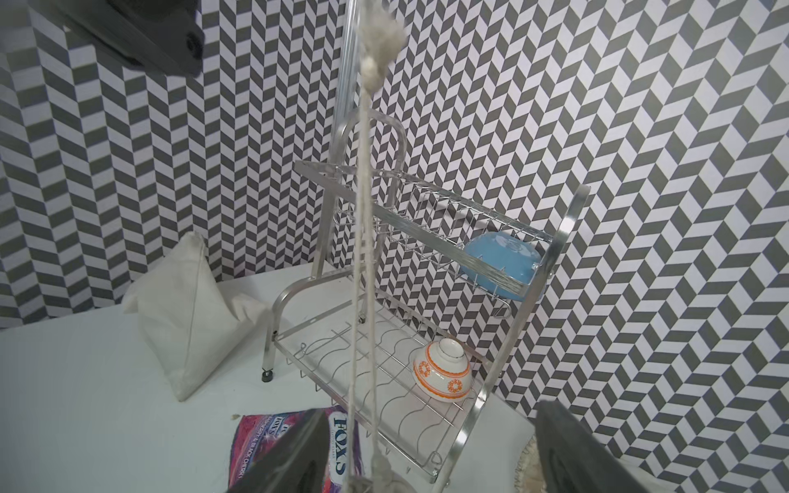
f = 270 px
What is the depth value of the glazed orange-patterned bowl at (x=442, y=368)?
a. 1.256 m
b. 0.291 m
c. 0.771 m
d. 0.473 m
d

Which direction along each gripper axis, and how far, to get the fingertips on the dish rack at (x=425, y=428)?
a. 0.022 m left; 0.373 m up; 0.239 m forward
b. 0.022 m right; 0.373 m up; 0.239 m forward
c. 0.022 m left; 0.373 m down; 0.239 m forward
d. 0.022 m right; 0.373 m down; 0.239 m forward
d

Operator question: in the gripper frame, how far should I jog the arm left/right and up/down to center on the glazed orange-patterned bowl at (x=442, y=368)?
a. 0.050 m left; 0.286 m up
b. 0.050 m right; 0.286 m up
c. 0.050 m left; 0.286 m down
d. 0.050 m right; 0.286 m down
d

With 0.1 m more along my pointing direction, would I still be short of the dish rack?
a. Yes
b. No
a

